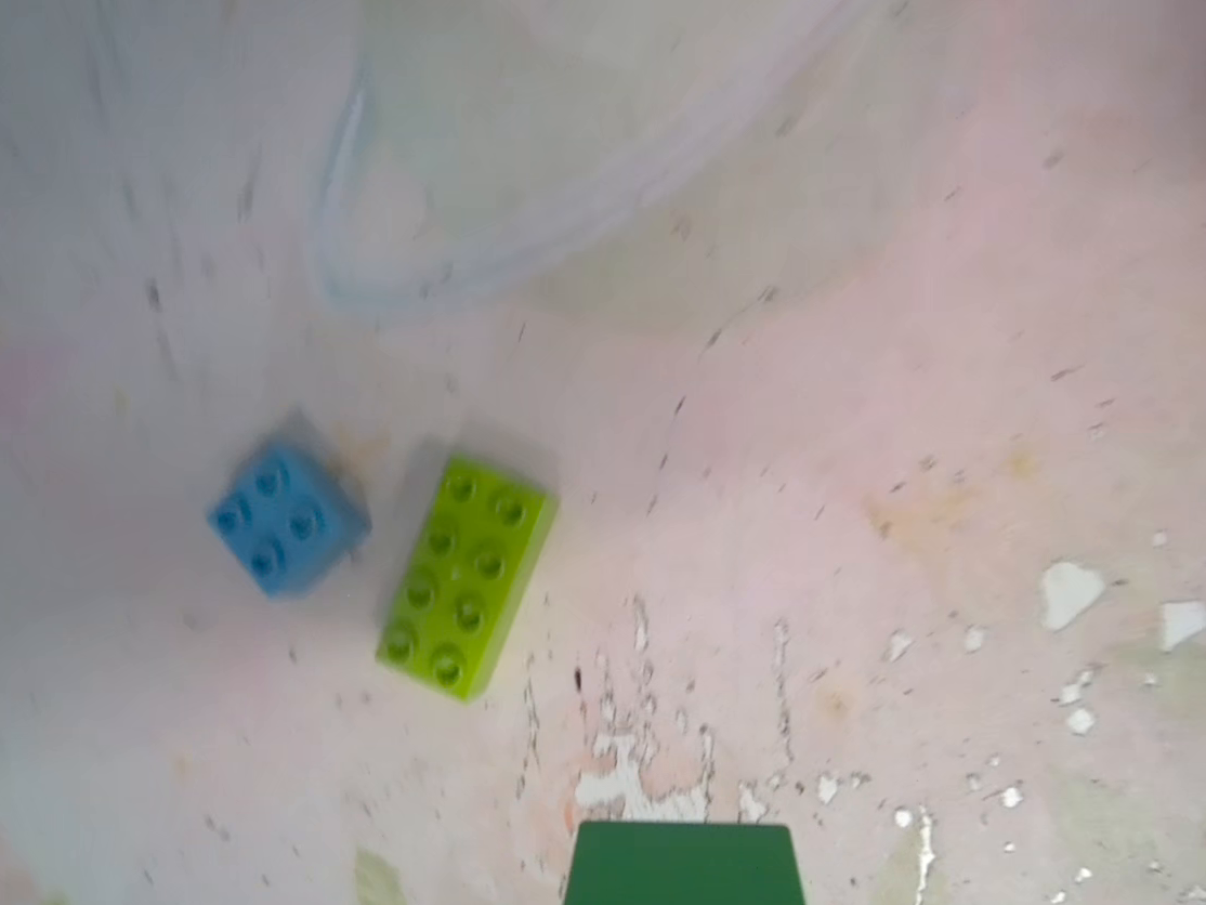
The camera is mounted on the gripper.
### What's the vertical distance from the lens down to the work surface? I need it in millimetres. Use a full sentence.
The camera is 227 millimeters above the work surface.

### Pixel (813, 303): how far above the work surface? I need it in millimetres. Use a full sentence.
Measured up from the work surface, pixel (813, 303) is at 0 millimeters.

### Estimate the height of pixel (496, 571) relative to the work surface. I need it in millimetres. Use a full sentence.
Pixel (496, 571) is 16 millimeters above the work surface.

